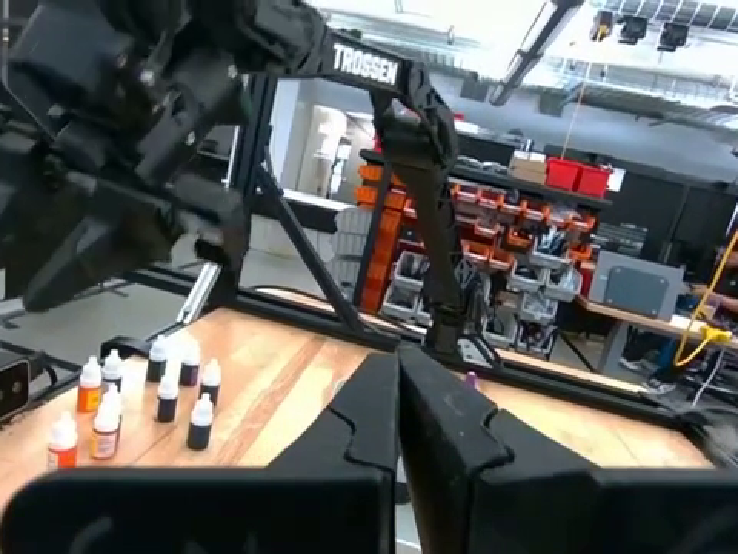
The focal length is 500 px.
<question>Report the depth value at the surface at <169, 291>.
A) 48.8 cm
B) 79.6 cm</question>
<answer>B)</answer>
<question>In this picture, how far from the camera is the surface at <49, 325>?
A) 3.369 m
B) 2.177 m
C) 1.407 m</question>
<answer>B)</answer>
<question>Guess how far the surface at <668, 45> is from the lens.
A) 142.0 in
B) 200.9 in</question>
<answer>A)</answer>
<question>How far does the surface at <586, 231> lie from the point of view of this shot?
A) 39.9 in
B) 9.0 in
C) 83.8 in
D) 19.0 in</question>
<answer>C)</answer>
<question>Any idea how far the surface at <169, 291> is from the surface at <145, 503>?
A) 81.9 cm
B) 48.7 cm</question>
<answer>A)</answer>
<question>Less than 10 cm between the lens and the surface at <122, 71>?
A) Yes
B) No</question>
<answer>B)</answer>
